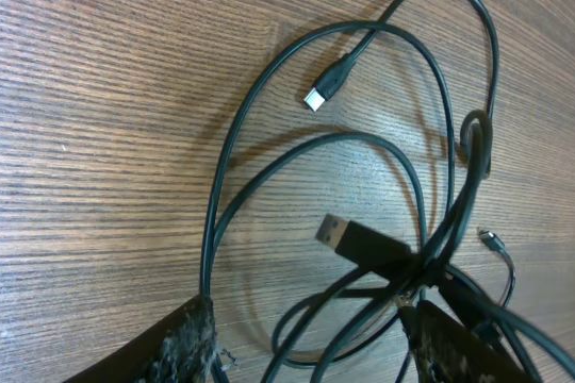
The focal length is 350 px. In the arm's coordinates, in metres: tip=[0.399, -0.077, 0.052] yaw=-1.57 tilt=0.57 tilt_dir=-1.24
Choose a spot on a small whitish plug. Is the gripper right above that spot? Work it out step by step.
Small whitish plug: pixel (325, 89)
Spot straight below the gripper: (237, 233)
Error right in the image ≈ 0.040 m
Error up in the image ≈ 0.061 m
Image right, in the arm's axes = (cos(yaw), sin(yaw)) = (cos(-1.57), sin(-1.57)) = (0.001, -1.000)
Image up, in the arm's axes = (-sin(yaw), cos(yaw)) = (1.000, 0.001)
Move = error right · image right + error up · image up = 0.040 · (0.001, -1.000) + 0.061 · (1.000, 0.001) = (0.061, -0.040) m
Target = tip + move = (0.399, -0.077) + (0.061, -0.040) = (0.460, -0.117) m
Length of the move = √(0.061² + (-0.040)²) = 0.073 m
Lined up (within 0.02 m)? 0.073 ≥ 0.02, so no
